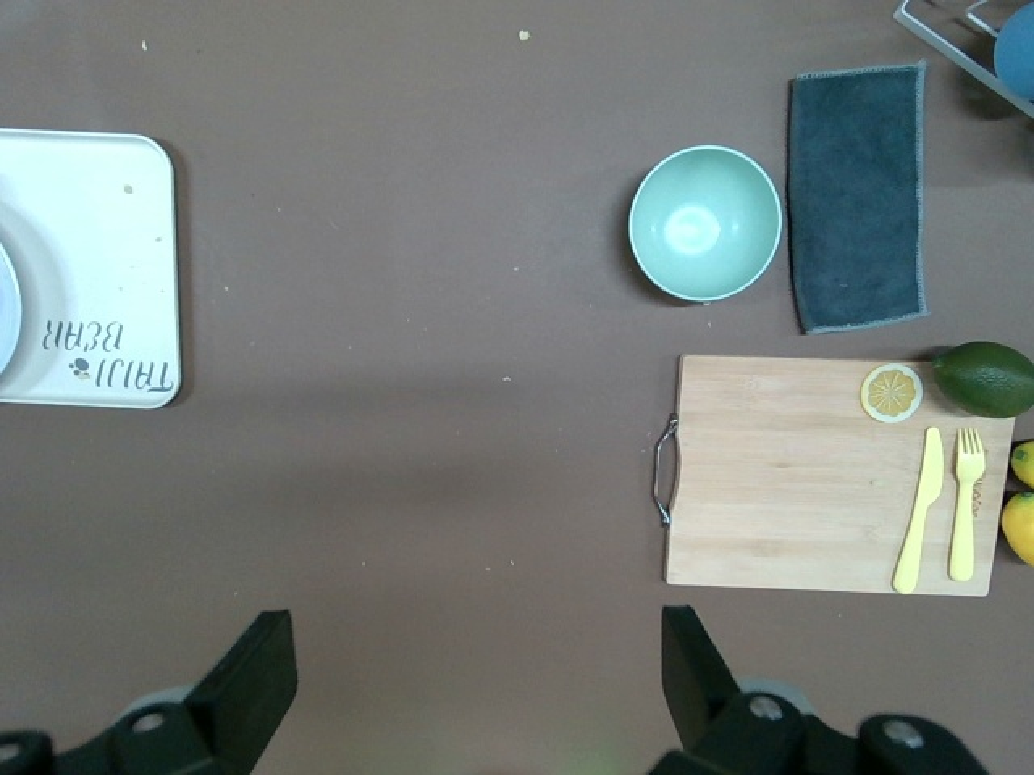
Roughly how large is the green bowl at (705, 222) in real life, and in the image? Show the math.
True size: about 13.4 cm
Edge pixels: (706, 146), (706, 301)
Apparent size = 301 - 146 = 155 px
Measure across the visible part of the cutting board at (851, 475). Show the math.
True size: about 32.4 cm
Edge pixels: (679, 469), (1004, 481)
Apparent size = sqrt((1004 - 679)^2 + (481 - 469)^2) = 325 px
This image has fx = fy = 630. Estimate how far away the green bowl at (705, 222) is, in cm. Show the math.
Distance from the camera = focal length * true size / apparent size = 630 * 13.4 / 155 = 54.5 cm
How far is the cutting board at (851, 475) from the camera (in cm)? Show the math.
Distance from the camera = focal length * true size / apparent size = 630 * 32.4 / 325 = 62.8 cm
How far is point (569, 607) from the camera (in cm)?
65.6
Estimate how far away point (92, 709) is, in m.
0.687
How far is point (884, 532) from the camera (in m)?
0.627
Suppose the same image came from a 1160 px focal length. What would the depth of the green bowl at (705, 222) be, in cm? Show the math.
Distance from the camera = focal length * true size / apparent size = 1160 * 13.4 / 155 = 100.3 cm
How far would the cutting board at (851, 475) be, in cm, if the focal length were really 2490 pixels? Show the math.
Distance from the camera = focal length * true size / apparent size = 2490 * 32.4 / 325 = 248.2 cm
